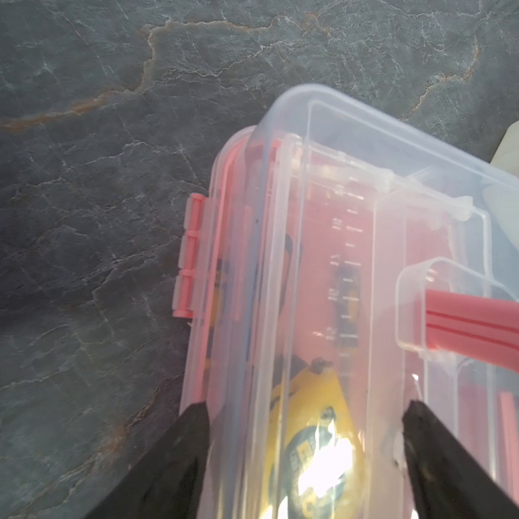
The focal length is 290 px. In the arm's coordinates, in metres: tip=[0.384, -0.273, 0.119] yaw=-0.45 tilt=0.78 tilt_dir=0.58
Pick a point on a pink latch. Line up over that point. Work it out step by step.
Pink latch: at (182, 298)
Spot straight below the gripper: (224, 367)
Error right in the image ≈ -0.030 m
Error up in the image ≈ 0.041 m
Image right, in the arm's axes = (cos(yaw), sin(yaw)) = (cos(-0.45), sin(-0.45)) = (0.900, -0.435)
Image up, in the arm's axes = (-sin(yaw), cos(yaw)) = (0.435, 0.900)
Move = error right · image right + error up · image up = -0.030 · (0.900, -0.435) + 0.041 · (0.435, 0.900) = (-0.009, 0.050) m
Target = tip + move = (0.384, -0.273) + (-0.009, 0.050) = (0.375, -0.223) m
Length of the move = √((-0.009)² + 0.050²) = 0.051 m
Lined up before the move (within 0.02 m)? 0.051 ≥ 0.02, so no
